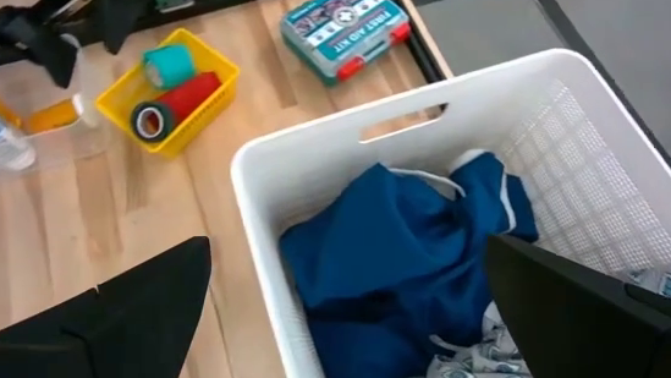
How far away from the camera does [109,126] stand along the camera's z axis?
51.6 centimetres

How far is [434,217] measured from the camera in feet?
1.104

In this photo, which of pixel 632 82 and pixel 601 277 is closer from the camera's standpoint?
pixel 601 277

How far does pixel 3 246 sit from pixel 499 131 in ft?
1.912

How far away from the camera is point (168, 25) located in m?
0.579

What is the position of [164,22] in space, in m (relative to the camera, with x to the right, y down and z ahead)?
(-0.253, -0.246, 0.578)

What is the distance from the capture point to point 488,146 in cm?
44.1

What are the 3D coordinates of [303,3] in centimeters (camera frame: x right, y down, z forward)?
(-4.4, -25.7, 55.0)

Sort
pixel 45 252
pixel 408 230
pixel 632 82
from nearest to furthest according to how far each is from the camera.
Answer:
1. pixel 408 230
2. pixel 45 252
3. pixel 632 82

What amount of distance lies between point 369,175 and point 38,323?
0.911 feet

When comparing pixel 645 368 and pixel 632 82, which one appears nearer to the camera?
pixel 645 368

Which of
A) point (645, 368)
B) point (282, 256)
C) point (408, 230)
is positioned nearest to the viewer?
point (645, 368)

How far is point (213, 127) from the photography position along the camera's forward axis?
52.5 cm

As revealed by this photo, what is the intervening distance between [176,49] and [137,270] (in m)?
0.482

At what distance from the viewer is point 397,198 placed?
326 mm

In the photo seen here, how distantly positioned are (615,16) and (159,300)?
7.350 feet

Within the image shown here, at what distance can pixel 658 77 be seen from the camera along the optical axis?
1.663m

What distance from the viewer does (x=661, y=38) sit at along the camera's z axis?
173.6 centimetres

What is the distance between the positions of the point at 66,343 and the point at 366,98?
0.526 m

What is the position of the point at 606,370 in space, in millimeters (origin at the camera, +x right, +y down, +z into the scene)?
(47, 31, 70)

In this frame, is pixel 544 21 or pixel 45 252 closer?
pixel 45 252

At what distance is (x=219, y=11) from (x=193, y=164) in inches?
9.86

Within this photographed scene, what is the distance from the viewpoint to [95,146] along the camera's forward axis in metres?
0.498
